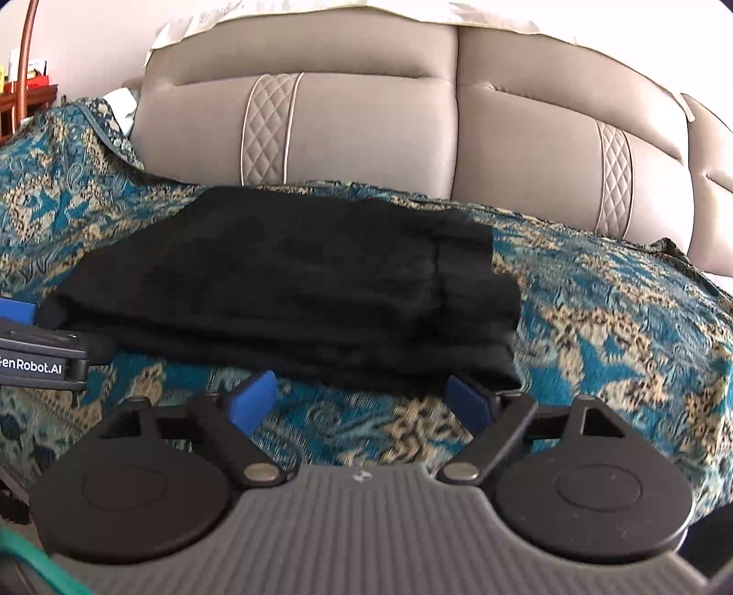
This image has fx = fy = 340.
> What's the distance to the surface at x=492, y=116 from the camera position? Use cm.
54.9 cm.
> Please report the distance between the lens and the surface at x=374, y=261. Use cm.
25.7 cm.
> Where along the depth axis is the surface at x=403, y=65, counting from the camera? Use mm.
550 mm.
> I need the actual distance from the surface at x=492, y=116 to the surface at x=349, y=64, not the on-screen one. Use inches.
11.4 in.
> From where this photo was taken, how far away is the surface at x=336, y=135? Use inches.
21.5 in.
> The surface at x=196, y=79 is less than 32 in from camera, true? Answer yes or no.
Yes.
